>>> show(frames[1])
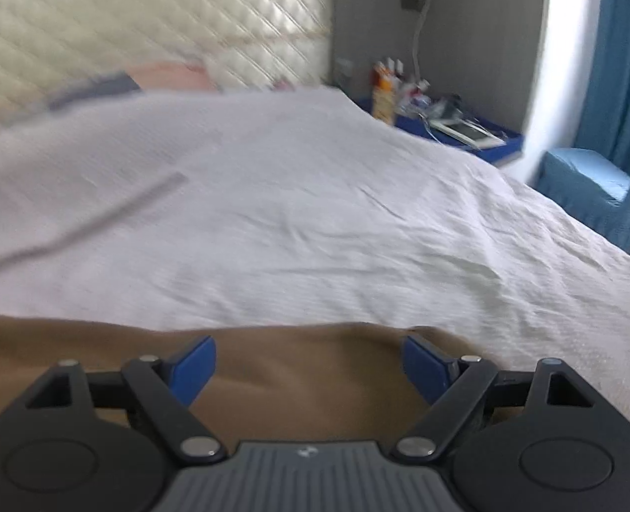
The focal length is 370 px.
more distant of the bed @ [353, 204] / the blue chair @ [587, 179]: the blue chair
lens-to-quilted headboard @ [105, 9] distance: 20.2 inches
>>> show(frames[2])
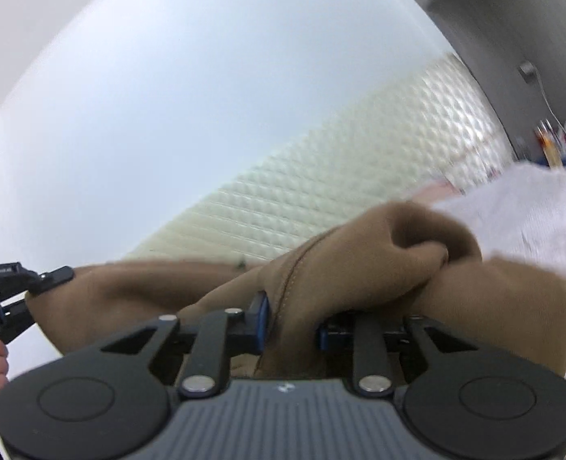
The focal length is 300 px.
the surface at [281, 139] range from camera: 44.2 inches
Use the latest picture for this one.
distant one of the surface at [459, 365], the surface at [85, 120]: the surface at [85, 120]
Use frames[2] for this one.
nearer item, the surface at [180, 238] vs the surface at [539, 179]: the surface at [539, 179]
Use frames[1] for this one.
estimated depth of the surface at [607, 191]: 36.7 inches
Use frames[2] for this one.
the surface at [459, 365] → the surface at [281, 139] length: 44.6 inches
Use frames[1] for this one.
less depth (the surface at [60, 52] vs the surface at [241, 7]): the surface at [60, 52]
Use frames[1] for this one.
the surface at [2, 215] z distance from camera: 13.0 inches
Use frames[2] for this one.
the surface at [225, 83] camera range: 44.9 inches
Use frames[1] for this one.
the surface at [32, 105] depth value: 19.8 inches
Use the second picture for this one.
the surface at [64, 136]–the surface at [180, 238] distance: 38.0 inches
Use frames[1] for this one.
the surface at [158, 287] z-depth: 13.0 inches
